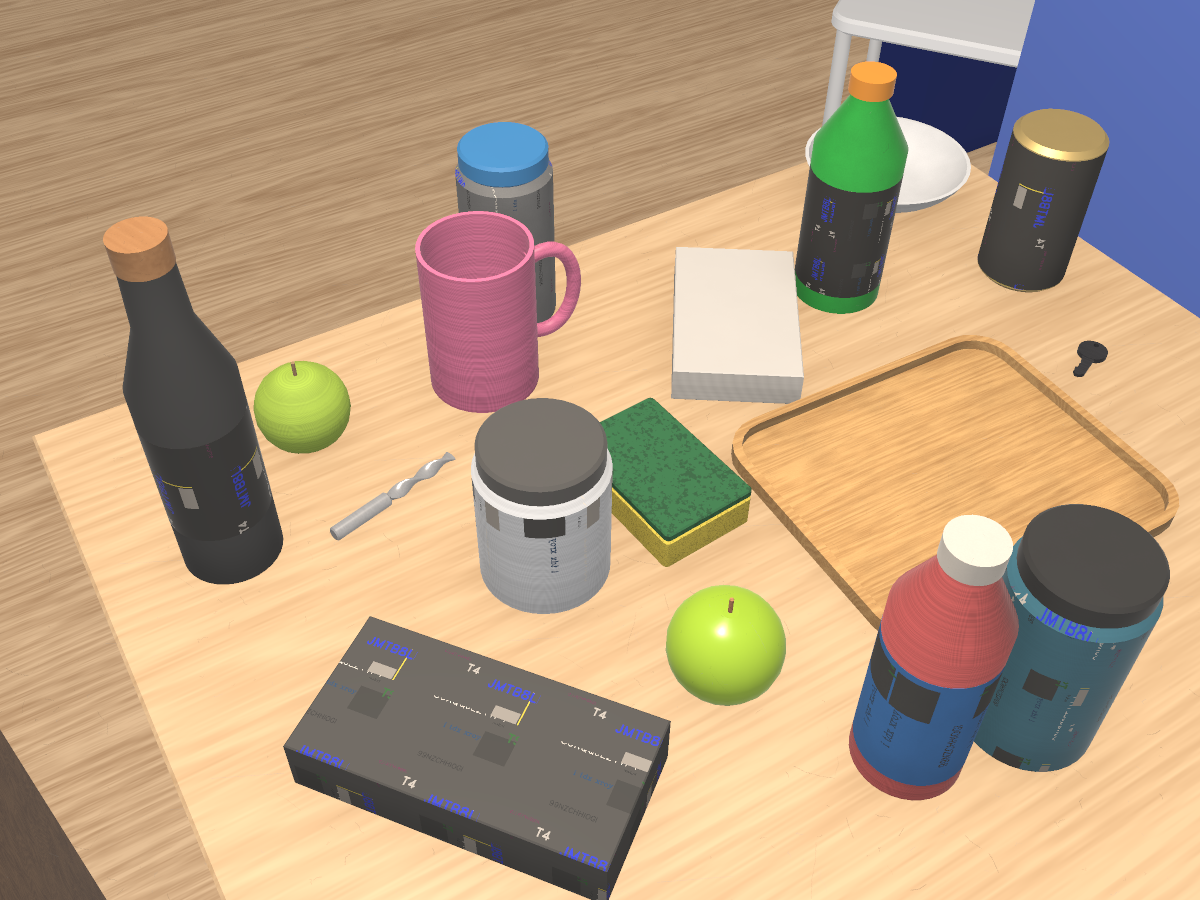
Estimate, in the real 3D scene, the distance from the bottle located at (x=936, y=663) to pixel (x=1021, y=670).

6.8 cm

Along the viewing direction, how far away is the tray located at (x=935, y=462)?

80.7 cm

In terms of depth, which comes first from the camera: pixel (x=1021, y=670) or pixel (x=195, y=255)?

pixel (x=1021, y=670)

